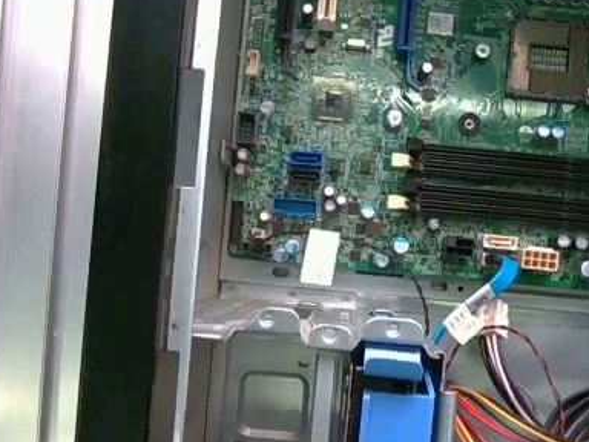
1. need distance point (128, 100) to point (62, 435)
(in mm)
Approx. 248mm.
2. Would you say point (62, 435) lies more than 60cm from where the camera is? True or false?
False.
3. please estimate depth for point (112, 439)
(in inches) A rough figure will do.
Approx. 6in.
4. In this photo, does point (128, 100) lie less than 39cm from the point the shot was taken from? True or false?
True.
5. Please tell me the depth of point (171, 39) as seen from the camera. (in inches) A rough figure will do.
Approx. 7in.
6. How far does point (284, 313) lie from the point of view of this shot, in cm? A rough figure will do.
Approx. 17cm.
